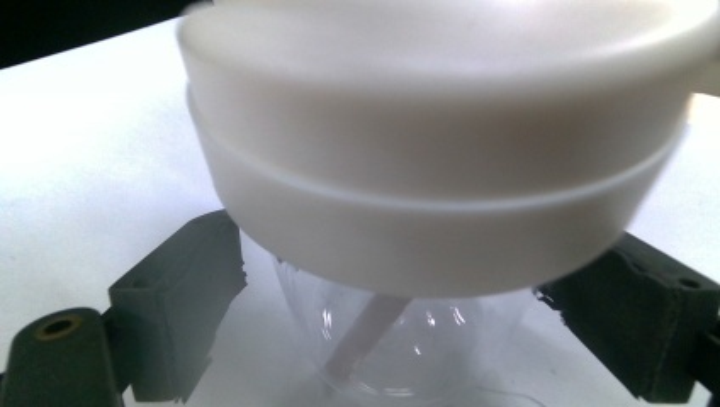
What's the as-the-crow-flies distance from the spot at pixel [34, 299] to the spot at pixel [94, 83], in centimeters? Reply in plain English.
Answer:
Straight-line distance, the spot at pixel [34, 299] to the spot at pixel [94, 83]: 21.7cm.
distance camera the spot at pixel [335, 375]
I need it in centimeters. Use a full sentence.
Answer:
The depth of the spot at pixel [335, 375] is 12.9cm.
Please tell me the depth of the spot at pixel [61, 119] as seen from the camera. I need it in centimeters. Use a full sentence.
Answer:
In this image, the depth of the spot at pixel [61, 119] is roughly 25.9cm.
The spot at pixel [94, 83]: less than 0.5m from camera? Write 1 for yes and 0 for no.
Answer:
1
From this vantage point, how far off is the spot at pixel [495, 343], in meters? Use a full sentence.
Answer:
Measured from the camera, the spot at pixel [495, 343] is 0.137m away.
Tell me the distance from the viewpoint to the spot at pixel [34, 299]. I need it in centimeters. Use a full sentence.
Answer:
In this image, the depth of the spot at pixel [34, 299] is roughly 15.3cm.
